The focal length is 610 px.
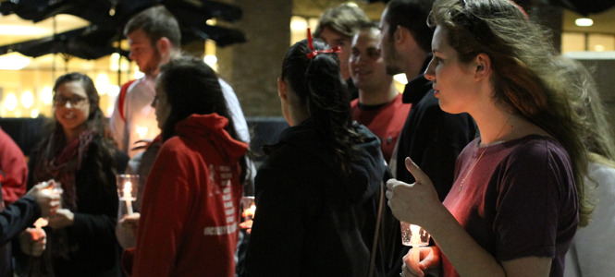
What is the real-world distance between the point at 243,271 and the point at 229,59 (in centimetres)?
903

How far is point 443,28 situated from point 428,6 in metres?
1.19

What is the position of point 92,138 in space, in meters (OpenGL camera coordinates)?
(-1.39, 0.00, -3.93)

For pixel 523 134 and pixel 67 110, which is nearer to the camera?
pixel 523 134

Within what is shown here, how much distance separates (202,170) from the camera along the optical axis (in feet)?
8.81

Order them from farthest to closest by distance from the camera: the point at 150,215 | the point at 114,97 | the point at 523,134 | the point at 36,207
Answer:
the point at 114,97 → the point at 36,207 → the point at 150,215 → the point at 523,134

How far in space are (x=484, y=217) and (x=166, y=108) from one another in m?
1.81

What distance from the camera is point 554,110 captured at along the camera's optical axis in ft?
5.30

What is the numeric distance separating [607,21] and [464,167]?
1333cm

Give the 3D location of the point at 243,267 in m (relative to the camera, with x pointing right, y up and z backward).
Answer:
(-0.23, -0.47, -2.20)

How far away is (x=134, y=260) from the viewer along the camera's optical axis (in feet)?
8.62

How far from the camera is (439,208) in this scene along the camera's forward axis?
1561 mm

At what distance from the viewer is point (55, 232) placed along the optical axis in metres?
3.64

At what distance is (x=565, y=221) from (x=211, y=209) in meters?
1.60

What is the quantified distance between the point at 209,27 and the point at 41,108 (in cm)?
772

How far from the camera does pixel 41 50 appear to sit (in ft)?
33.3

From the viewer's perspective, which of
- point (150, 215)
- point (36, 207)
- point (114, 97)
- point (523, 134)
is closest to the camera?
point (523, 134)

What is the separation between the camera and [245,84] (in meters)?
10.9

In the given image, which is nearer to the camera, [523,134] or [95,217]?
[523,134]

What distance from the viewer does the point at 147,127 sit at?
3947mm

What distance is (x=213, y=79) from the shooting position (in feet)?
9.68

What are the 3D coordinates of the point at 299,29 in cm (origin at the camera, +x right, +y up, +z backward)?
(-17, 227, -1257)
